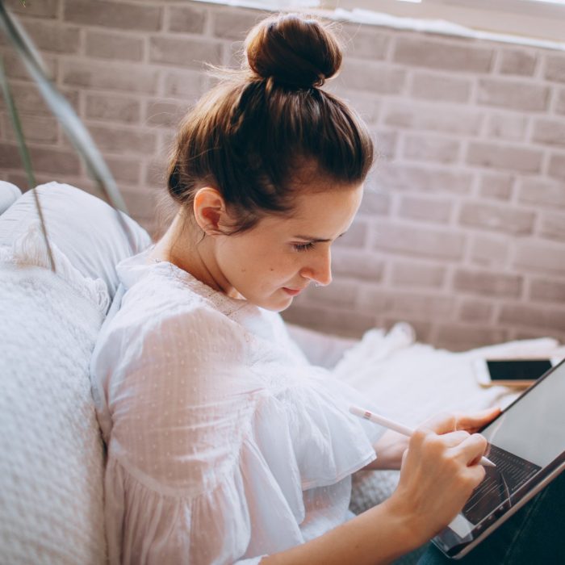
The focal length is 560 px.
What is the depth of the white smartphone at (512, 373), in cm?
124.0
